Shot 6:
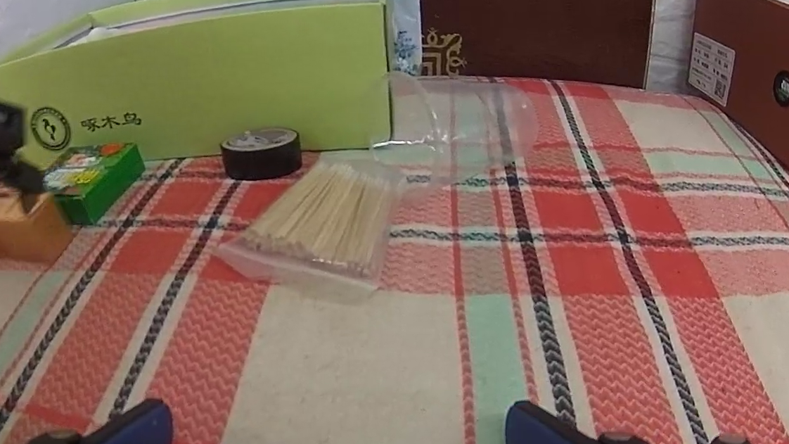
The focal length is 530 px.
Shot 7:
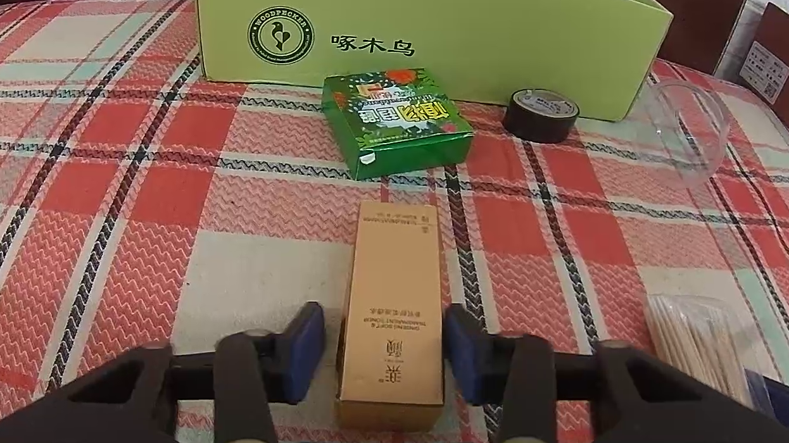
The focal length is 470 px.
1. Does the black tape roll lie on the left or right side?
right
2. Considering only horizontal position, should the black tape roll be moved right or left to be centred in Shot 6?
right
